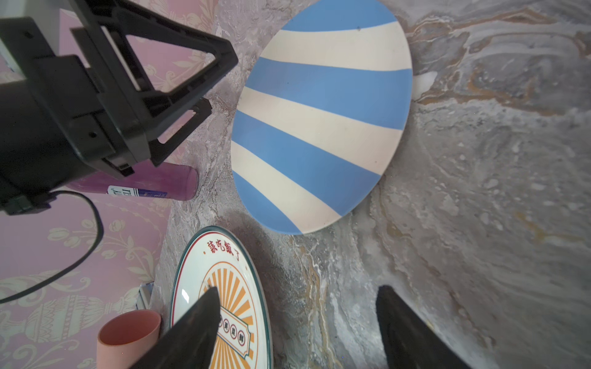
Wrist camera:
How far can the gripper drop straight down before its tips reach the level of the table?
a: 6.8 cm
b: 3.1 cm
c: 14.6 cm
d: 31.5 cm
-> a
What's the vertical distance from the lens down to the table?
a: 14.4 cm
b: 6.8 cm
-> a
